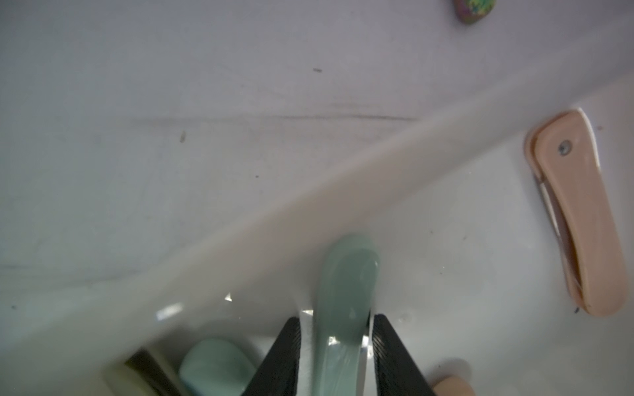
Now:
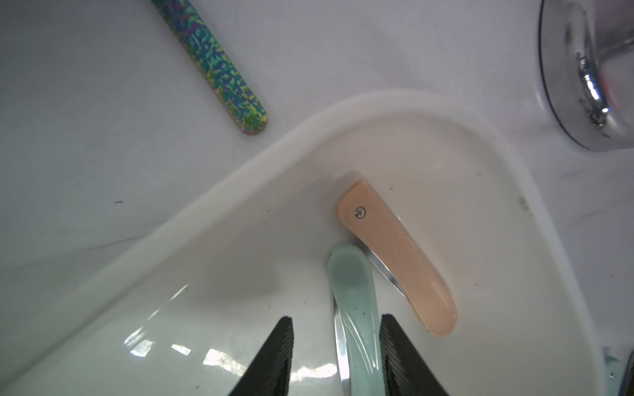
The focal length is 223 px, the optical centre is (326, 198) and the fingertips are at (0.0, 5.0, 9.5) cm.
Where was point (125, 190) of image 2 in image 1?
[326, 59]
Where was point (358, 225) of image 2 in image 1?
[559, 162]
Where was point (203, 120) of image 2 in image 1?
out of view
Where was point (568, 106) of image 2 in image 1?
out of view
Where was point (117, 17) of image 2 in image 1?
out of view
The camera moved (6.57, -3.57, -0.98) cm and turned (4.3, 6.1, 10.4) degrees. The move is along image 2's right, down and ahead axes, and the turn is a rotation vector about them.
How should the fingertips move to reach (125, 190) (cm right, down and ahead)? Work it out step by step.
Match in image 1: (326, 59)
Lens distortion: small
Corrected for the turn = (326, 59) rotated by (-4.3, -6.1, -10.4) degrees = (280, 84)
Parallax in x = 280 - 125 = 155 px
Pixels from centre = 280 - 326 = -46 px
Depth = (focal length × move right - pixels from centre × move ahead) / parallax = (223 × 6.57 - (-46) × (-0.98)) / 155 = (1465.11 - 45.08) / 155 = 1420.03 / 155 = 9.2 cm
Right of the camera = (x - centre x) × depth / focal length = (125 - 326) × 9.2 / 223 = -8.3 cm
Down from the camera = (y - centre y) × depth / focal length = (190 - 198) × 9.2 / 223 = -0.3 cm
From the fingertips = (right, down, depth) - fingertips = (-8.3, -0.3, 9.2) - (0.0, 5.0, 9.5) = (-8.3, -5.3, -0.3) cm
If I closed now, would that point be between the fingertips? no
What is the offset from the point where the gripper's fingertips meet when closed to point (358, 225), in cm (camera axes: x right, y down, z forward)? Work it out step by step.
Match in image 1: (559, 162)
Lens distortion: small
Corrected for the turn = (559, 162) rotated by (-4.3, -6.1, -10.4) degrees = (504, 147)
Parallax in x = 504 - 358 = 146 px
Pixels from centre = 504 - 326 = 178 px
Depth = (focal length × move right - pixels from centre × move ahead) / parallax = (223 × 6.57 - 178 × (-0.98)) / 146 = (1465.11 - (-174.44)) / 146 = 1639.55 / 146 = 11.2 cm
Right of the camera = (x - centre x) × depth / focal length = (358 - 326) × 11.2 / 223 = 1.6 cm
Down from the camera = (y - centre y) × depth / focal length = (225 - 198) × 11.2 / 223 = 1.4 cm
From the fingertips = (right, down, depth) - fingertips = (1.6, 1.4, 11.2) - (0.0, 5.0, 9.5) = (1.6, -3.6, 1.7) cm
If I closed now, would that point be between the fingertips? no
